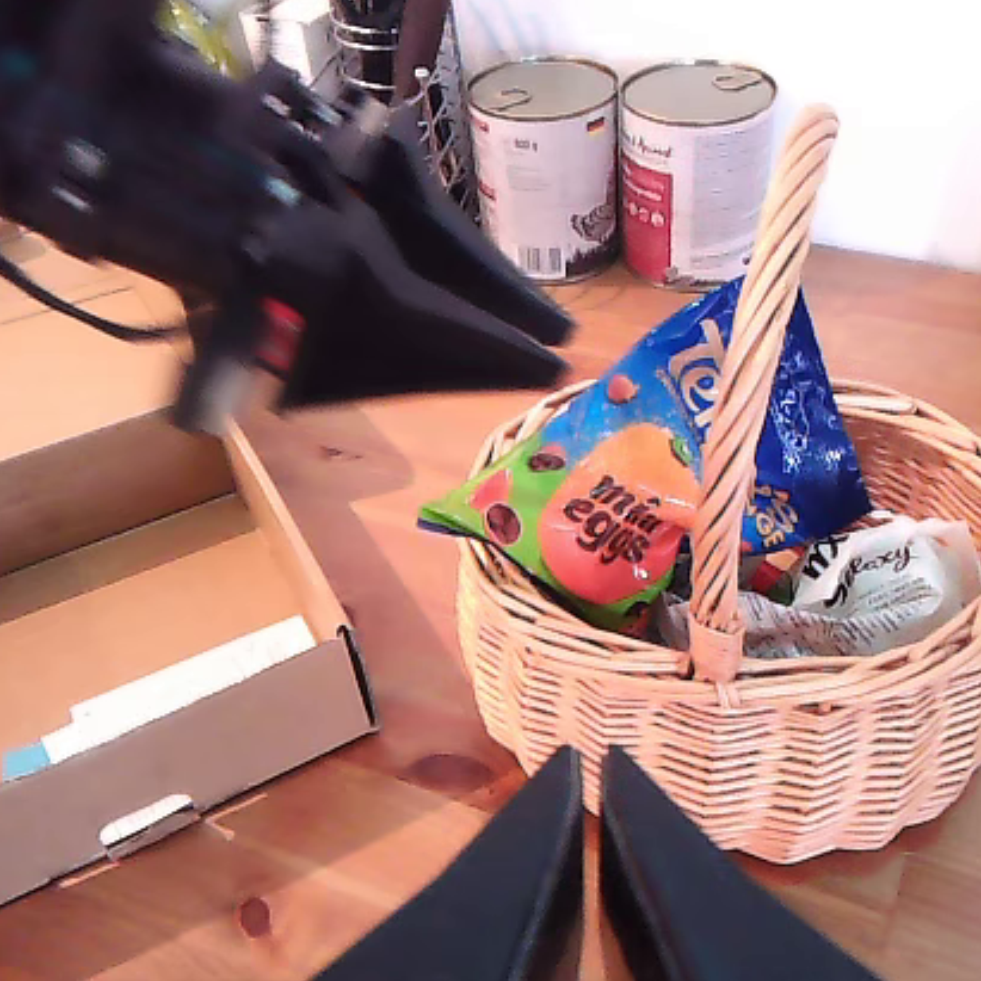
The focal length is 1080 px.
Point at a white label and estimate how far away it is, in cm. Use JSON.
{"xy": [543, 170], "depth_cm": 70.0}
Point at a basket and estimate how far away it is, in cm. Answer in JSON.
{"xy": [798, 760], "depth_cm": 34.7}
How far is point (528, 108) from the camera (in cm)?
68.9
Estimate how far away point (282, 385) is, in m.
0.291
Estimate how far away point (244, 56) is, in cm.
76.0
